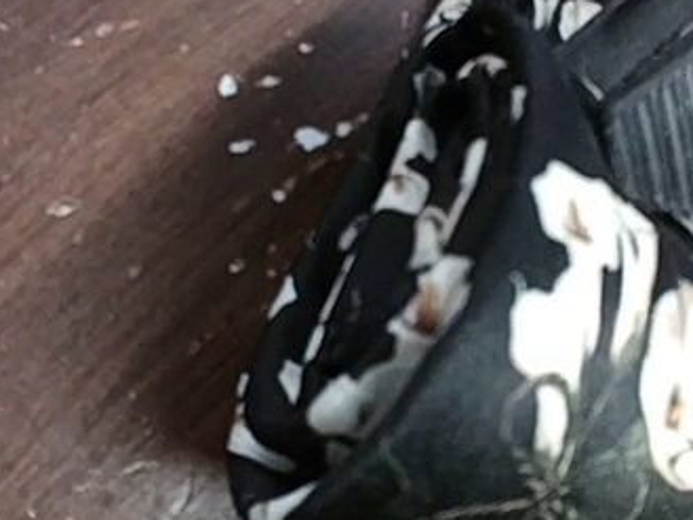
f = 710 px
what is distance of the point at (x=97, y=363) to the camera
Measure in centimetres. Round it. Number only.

9

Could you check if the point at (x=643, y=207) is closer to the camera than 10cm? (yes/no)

Yes.

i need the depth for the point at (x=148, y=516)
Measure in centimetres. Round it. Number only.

9

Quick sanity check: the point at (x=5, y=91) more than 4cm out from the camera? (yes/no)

Yes.

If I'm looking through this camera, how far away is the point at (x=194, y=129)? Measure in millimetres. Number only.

103

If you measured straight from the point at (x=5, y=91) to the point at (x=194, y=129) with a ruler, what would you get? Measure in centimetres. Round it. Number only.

3

